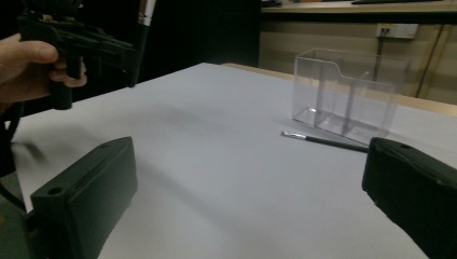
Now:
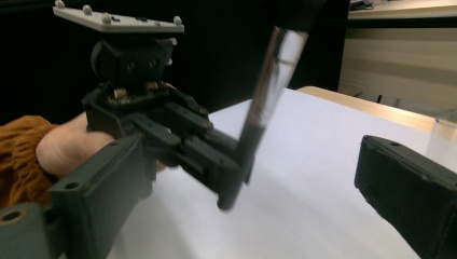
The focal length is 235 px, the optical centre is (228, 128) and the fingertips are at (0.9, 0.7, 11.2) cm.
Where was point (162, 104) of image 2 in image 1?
[79, 30]
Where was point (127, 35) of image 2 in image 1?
out of view
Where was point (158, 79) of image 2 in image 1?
[74, 16]
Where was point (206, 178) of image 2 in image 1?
[117, 60]
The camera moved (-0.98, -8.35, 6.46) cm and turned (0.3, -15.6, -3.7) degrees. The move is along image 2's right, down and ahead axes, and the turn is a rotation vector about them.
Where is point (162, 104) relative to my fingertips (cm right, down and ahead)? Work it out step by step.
In image 1: (79, 30)
Lens distortion: small
Without the rotation = (79, 30) rotated by (-0.3, 15.6, 3.7) degrees = (163, 36)
Disparity in y = 36 - 104 = -68 px
Pixels from centre = 36 - 128 = -92 px
Depth = (focal length · move down - pixels from centre · move ahead) / disparity = (235 · (-8.35) - (-92) · 6.46) / (-68) = (-1962.25 - (-594.32)) / (-68) = -1367.93 / (-68) = 20.1 cm
Right of the camera = (x - centre x) · depth / focal length = (162 - 228) · 20.1 / 235 = -5.6 cm
Down from the camera = (y - centre y) · depth / focal length = (104 - 128) · 20.1 / 235 = -2.1 cm
From the fingertips = (right, down, depth) - fingertips = (-5.6, -2.1, 20.1) - (0.9, 0.7, 11.2) = (-6.5, -2.8, 8.9) cm
Would the fingertips close on that exact spot? no
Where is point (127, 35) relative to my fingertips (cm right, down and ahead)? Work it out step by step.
In image 1: out of view, so can't triangulate
Depth ≈ 17.2 cm
Right of the camera = (x - centre x) · depth / focal length = (127 - 228) · 17.2 / 235 = -7.4 cm
Down from the camera = (y - centre y) · depth / focal length = (35 - 128) · 17.2 / 235 = -6.8 cm
From the fingertips = (right, down, depth) - fingertips = (-7.4, -6.8, 17.2) - (0.9, 0.7, 11.2) = (-8.3, -7.5, 6.0) cm
Would the fingertips close on that exact spot? no
